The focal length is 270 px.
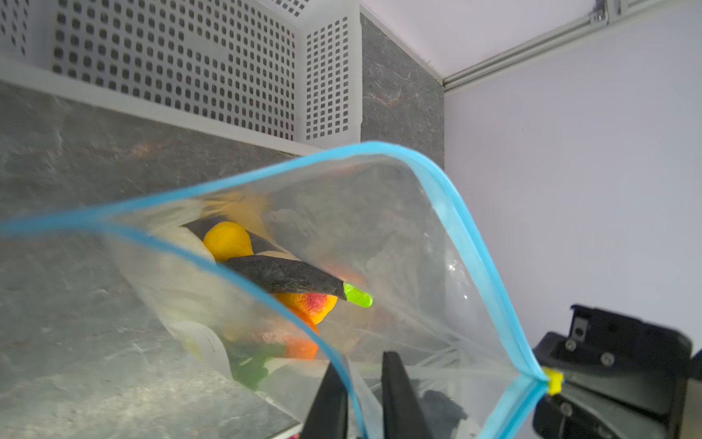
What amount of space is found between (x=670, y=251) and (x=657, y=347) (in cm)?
55.5

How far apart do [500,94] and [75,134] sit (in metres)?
0.857

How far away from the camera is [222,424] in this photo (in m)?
0.350

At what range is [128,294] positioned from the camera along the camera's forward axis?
293 millimetres

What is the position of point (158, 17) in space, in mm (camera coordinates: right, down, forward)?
(-216, -212, 313)

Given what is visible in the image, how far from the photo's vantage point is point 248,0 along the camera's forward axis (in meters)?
0.386

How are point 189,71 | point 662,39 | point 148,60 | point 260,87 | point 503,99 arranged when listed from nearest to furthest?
point 148,60, point 189,71, point 260,87, point 662,39, point 503,99

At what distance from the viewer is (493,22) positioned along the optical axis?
2.047 ft

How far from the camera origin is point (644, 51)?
547 mm

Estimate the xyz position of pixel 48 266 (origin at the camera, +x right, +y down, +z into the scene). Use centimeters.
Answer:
(-27.1, 3.9, 25.6)

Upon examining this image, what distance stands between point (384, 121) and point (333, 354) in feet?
1.793

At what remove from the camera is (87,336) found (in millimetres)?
272

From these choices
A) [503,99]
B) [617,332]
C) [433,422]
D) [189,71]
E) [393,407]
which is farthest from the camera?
[503,99]

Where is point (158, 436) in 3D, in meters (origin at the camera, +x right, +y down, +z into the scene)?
(-0.207, 0.218, 0.307)

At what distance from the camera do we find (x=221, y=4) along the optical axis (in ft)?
1.183

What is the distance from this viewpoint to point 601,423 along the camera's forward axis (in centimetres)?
14.8

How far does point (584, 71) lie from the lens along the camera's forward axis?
61.5 centimetres

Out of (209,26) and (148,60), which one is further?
(209,26)

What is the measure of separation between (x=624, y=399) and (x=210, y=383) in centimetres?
38.7

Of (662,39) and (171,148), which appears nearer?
(171,148)

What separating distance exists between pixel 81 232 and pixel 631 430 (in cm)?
44.0

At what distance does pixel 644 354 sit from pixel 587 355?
29 mm

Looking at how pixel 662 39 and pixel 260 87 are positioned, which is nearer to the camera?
pixel 260 87
